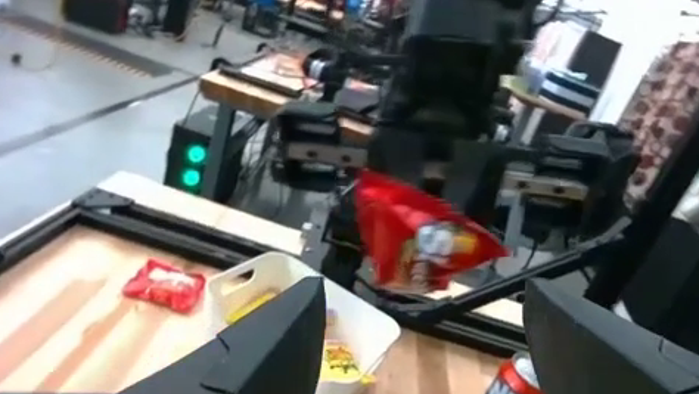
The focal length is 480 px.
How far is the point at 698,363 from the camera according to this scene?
6.3 centimetres

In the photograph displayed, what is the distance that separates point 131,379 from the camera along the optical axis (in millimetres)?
477

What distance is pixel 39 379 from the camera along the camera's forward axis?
0.449m

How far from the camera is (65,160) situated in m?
2.692

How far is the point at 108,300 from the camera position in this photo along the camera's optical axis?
0.567m

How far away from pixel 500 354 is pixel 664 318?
188.2 centimetres

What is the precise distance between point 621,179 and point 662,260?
0.889m

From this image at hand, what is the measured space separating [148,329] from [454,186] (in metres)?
0.429

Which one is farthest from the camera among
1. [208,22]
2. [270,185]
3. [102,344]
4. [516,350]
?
[208,22]

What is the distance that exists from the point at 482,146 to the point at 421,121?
3.8 centimetres

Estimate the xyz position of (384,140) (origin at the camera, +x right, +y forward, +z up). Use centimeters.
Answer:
(1.9, 26.2, 3.0)

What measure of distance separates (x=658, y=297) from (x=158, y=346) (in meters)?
2.482

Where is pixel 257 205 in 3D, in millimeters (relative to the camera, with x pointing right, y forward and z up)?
(-485, 2592, -49)

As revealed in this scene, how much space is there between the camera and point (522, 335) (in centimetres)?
73.1

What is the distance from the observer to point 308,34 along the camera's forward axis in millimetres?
2974

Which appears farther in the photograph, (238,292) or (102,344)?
(238,292)

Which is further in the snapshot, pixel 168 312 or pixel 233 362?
pixel 168 312

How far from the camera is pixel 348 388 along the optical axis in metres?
0.456

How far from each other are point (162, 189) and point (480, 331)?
0.570 metres

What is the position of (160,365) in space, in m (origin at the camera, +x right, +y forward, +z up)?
(-0.196, 0.504, -0.175)

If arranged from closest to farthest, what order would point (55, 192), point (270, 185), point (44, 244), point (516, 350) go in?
point (44, 244)
point (516, 350)
point (55, 192)
point (270, 185)

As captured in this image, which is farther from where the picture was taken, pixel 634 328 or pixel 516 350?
pixel 516 350

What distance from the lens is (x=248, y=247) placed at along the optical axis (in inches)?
28.68
